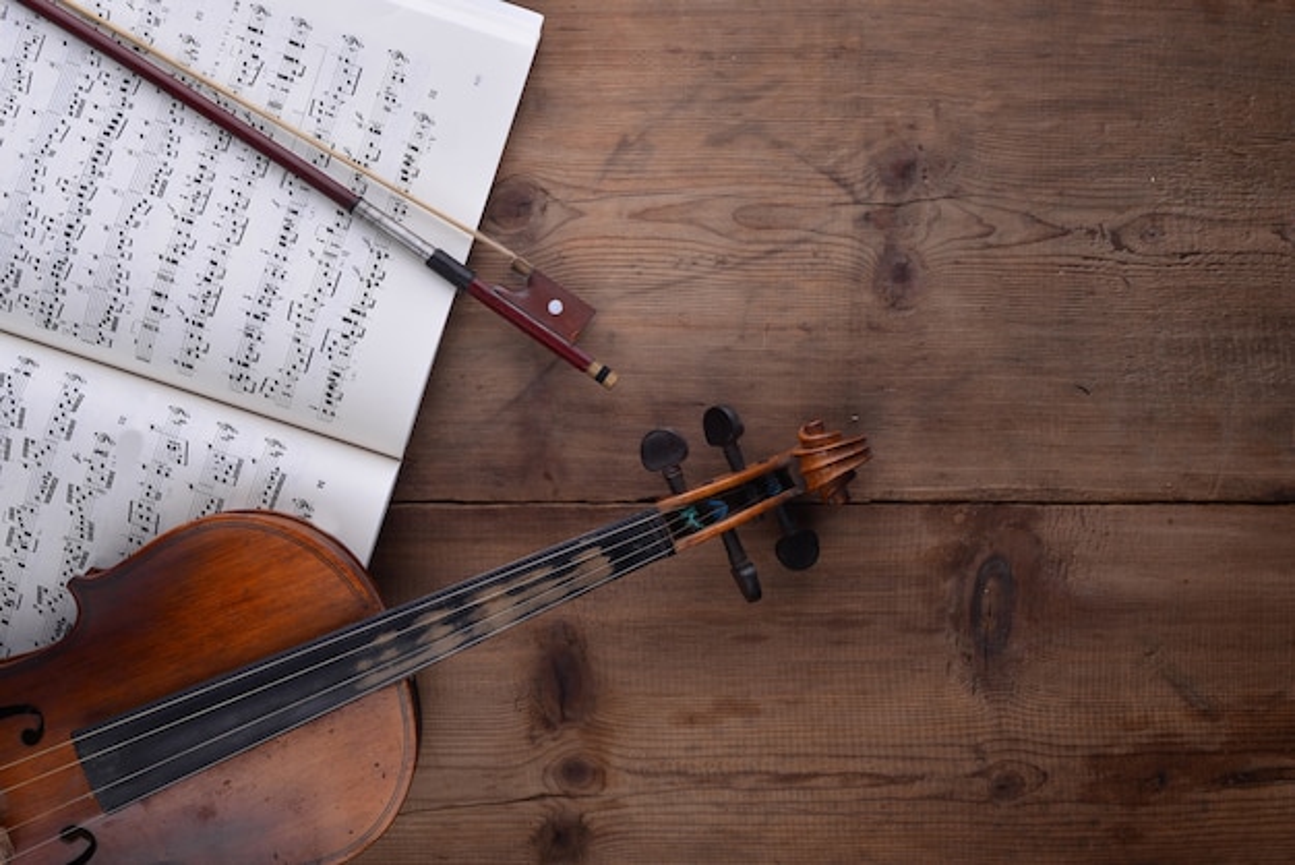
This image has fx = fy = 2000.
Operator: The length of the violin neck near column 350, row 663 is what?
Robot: 268 millimeters
